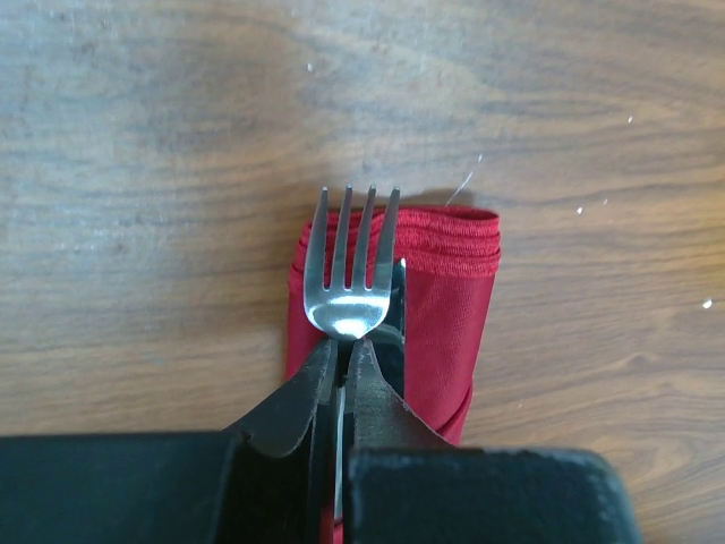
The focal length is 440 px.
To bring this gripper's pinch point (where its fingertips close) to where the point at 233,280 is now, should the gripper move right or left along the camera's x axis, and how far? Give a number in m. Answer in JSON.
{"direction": "left", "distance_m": 0.040}

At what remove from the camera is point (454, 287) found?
0.162 metres

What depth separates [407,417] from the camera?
3.30 inches

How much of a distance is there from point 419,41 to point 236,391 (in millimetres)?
143

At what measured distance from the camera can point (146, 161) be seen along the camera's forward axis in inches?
5.23

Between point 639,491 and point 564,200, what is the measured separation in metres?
0.226

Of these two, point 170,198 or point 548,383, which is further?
point 548,383

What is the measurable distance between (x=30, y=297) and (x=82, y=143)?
55mm

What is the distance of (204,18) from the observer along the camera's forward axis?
0.121 metres

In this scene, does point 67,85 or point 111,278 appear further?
point 111,278

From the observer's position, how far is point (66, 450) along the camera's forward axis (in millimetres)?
33

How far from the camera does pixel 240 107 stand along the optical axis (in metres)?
0.133

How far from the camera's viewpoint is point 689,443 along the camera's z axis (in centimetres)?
27.5

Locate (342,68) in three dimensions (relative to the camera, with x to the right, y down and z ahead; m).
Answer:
(-0.008, -0.064, 0.135)

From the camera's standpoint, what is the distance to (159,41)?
0.396 feet

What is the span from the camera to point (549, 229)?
0.179m

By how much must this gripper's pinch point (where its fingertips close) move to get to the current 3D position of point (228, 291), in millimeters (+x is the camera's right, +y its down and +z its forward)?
(-42, -19, 9)

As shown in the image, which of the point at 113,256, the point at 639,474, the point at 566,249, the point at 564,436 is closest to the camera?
the point at 113,256

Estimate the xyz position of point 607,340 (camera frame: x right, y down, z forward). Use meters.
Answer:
(0.117, 0.032, 0.216)

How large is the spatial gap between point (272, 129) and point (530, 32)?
9.0cm

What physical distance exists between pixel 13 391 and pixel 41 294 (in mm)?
41

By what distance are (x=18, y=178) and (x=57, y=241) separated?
0.068ft

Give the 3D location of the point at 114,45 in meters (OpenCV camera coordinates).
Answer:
(-0.069, -0.063, 0.119)

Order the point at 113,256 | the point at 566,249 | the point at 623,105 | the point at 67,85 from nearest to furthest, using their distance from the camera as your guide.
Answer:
1. the point at 67,85
2. the point at 113,256
3. the point at 623,105
4. the point at 566,249

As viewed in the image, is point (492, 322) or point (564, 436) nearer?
point (492, 322)

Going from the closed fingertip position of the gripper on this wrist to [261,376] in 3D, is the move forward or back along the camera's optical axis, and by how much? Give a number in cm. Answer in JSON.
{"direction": "forward", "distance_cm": 2.8}

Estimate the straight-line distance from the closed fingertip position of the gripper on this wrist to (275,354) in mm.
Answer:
38
